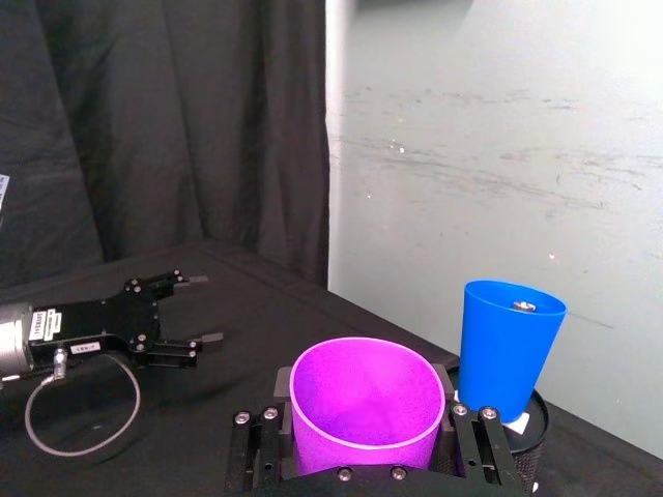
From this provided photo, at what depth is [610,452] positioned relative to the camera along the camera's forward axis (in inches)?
14.36

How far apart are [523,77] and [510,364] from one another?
0.543 m

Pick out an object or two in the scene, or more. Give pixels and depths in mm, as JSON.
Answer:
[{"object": "blue cup", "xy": [508, 345], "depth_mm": 247}, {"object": "purple cup", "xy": [362, 407], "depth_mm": 169}]

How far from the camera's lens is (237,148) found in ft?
2.801

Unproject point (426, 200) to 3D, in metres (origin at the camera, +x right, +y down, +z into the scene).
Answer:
(0.193, -0.099, 0.824)

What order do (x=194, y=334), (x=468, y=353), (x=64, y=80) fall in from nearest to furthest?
(x=468, y=353), (x=194, y=334), (x=64, y=80)

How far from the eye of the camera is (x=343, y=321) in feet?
1.889

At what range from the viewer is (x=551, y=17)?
58.3 cm

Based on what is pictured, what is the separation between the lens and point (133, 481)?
340mm

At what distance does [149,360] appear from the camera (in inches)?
13.85

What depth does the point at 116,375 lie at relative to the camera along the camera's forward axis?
46.8cm

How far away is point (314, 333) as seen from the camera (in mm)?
549

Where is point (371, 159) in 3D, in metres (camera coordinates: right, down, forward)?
(0.090, -0.197, 0.902)

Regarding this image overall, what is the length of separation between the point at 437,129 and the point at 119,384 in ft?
2.146

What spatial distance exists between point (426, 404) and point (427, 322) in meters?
0.786

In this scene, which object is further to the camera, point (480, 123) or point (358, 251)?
point (358, 251)

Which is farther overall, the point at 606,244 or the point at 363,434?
the point at 606,244

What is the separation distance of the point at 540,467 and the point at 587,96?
500 millimetres
